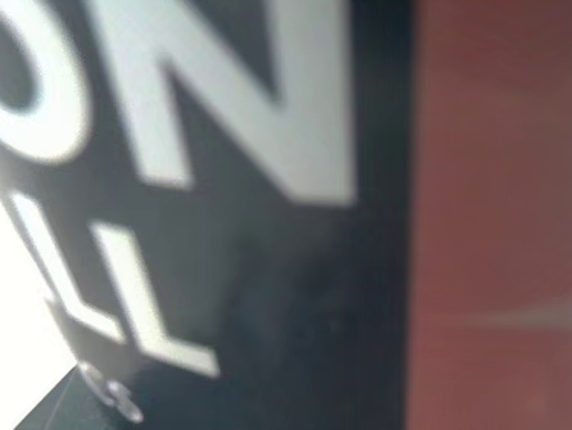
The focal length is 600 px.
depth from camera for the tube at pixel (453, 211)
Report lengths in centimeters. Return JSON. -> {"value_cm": 3.7}
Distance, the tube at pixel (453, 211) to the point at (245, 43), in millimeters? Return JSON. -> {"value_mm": 16}
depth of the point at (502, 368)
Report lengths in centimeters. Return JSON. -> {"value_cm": 4.1}
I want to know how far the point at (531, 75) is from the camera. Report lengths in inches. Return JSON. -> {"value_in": 1.3}
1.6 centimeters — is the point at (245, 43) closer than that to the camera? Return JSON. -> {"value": false}
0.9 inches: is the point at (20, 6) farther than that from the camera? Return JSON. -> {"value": true}
